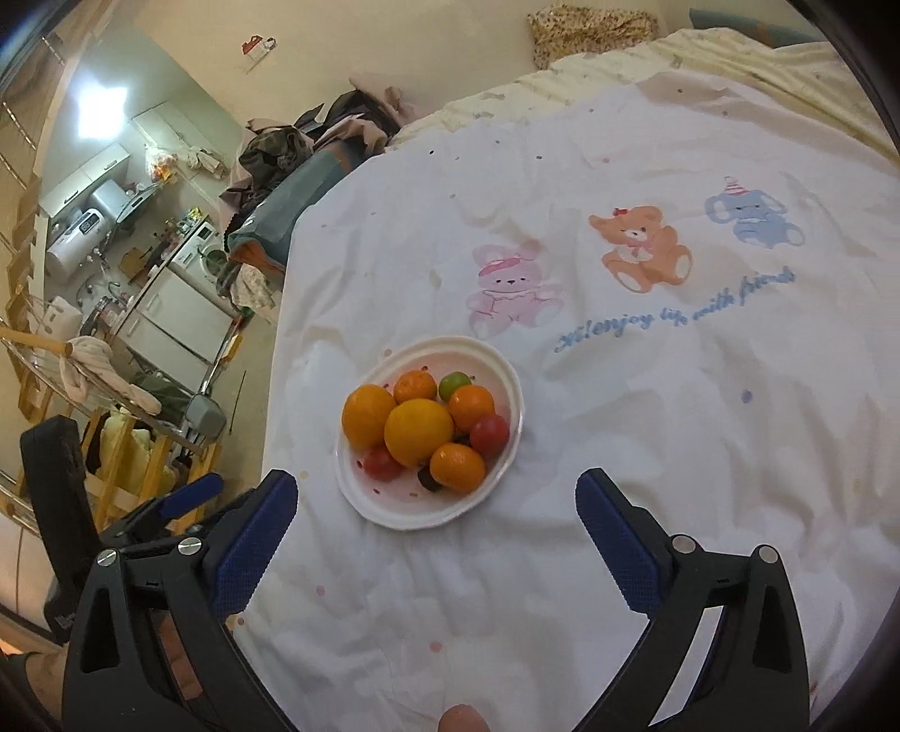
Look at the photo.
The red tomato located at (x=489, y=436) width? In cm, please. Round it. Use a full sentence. A gripper closing on the red tomato located at (x=489, y=436) needs an opening of about 3 cm.
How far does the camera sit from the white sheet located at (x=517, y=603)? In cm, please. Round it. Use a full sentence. The white sheet located at (x=517, y=603) lies at roughly 20 cm from the camera.
